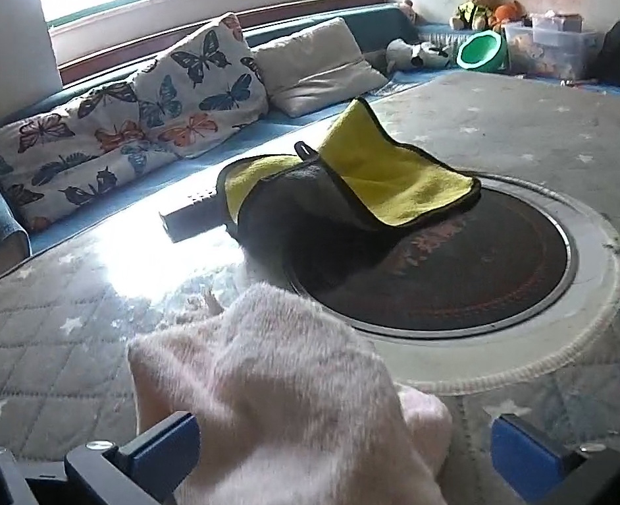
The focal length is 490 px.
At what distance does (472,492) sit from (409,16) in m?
2.875

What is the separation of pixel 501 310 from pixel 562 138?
0.364 m

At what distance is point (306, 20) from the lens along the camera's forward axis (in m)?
2.328

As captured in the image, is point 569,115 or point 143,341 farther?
point 569,115

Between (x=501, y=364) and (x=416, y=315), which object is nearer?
(x=501, y=364)

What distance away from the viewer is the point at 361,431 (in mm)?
148

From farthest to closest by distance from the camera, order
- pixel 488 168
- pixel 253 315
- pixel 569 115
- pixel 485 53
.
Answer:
pixel 485 53, pixel 569 115, pixel 488 168, pixel 253 315

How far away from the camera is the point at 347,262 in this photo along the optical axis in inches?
15.55

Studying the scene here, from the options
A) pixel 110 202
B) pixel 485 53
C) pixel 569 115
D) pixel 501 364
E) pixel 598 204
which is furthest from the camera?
pixel 485 53

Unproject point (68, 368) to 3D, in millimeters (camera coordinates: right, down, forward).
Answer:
(-184, 83, 332)

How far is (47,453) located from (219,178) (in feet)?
1.110

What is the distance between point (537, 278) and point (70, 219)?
148.3cm

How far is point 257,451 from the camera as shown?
182 millimetres

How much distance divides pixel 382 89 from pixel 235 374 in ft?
7.006

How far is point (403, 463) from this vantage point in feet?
0.490

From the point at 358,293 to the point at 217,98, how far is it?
1766 mm

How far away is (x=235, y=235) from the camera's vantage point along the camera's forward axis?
0.458 meters

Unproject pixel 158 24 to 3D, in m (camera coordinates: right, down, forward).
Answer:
(-0.854, -1.280, 2.442)

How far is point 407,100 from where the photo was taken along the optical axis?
0.773 meters

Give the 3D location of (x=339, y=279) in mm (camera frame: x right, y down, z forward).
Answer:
(22, 20, 377)

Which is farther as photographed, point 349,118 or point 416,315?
point 349,118

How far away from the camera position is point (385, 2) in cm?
278.6

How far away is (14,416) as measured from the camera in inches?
11.63
